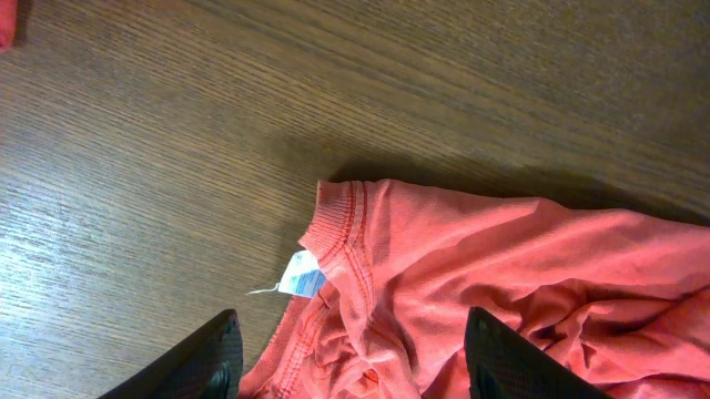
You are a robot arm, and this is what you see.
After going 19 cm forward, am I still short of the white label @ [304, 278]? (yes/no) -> no
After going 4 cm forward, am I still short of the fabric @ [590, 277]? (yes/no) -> yes
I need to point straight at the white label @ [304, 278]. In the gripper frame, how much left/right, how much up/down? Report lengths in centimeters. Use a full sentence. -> To line the gripper up with the white label @ [304, 278] in its own frame, it should move 2.8 cm left and 5.4 cm down.
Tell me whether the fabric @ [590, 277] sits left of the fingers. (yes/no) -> no
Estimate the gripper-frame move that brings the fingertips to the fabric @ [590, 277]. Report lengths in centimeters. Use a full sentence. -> The hand-frame displacement from the fingertips to the fabric @ [590, 277] is 13.0 cm right, 5.3 cm down and 8.8 cm forward.
